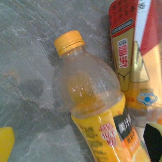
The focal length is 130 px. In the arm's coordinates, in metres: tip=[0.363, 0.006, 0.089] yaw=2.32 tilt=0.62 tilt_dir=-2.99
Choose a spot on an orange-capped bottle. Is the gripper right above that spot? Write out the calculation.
Orange-capped bottle: pixel (91, 101)
Going straight down, the gripper lands at: (55, 112)
Error right in the picture ≈ 0.023 m
Error up in the picture ≈ 0.017 m
Picture right, in the arm's axes = (cos(yaw), sin(yaw)) = (cos(2.32), sin(2.32)) = (-0.681, 0.732)
Picture up, in the arm's axes = (-sin(yaw), cos(yaw)) = (-0.732, -0.681)
Move = error right × picture right + error up × picture up = 0.023 × (-0.681, 0.732) + 0.017 × (-0.732, -0.681) = (-0.028, 0.005) m
Target = tip + move = (0.363, 0.006) + (-0.028, 0.005) = (0.335, 0.011) m
Length of the move = √((-0.028)² + 0.005²) = 0.028 m
Lined up (within 0.02 m)? 0.028 ≥ 0.02, so no
